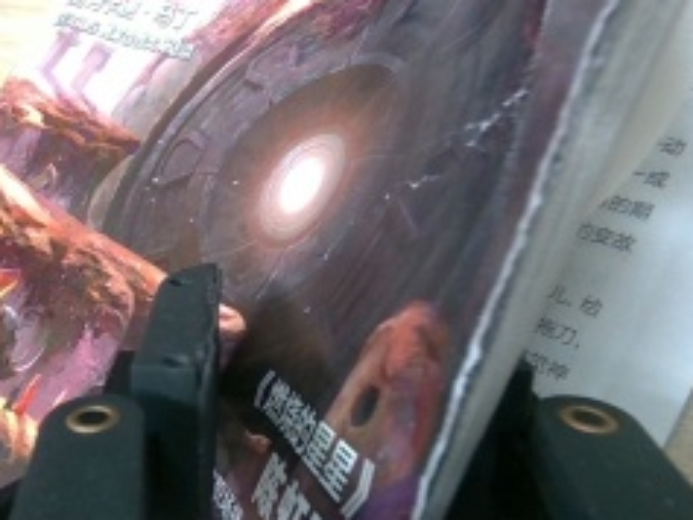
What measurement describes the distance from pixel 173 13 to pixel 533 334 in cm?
11.9

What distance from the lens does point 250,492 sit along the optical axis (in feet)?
0.28

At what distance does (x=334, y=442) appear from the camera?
0.266 feet

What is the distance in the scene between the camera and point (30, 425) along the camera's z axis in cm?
11.9

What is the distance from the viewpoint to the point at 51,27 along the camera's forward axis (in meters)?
0.18

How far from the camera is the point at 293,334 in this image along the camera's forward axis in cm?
9.0

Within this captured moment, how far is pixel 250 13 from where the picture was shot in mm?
147

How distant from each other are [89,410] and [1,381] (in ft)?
0.29

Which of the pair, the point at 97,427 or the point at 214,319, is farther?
the point at 214,319

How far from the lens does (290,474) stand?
0.08m

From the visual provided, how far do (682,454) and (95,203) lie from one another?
0.12 m

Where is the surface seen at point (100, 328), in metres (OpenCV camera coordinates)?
(-0.051, 0.014, 0.125)

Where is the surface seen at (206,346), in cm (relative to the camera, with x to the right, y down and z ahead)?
(-1.7, 1.1, 7.7)

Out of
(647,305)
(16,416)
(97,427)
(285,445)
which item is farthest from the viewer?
(16,416)

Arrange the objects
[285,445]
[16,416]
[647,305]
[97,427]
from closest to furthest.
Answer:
[97,427]
[285,445]
[647,305]
[16,416]

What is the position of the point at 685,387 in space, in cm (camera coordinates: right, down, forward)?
(4.8, 1.8, 9.9)

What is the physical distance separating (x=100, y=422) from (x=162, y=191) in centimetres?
7.0

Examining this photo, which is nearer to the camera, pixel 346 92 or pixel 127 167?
pixel 346 92

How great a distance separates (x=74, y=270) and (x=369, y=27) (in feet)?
0.28

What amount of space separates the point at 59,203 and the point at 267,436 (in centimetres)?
9.7

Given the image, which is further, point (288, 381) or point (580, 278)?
point (580, 278)

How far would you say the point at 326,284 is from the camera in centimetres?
9.0

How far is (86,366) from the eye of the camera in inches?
4.61
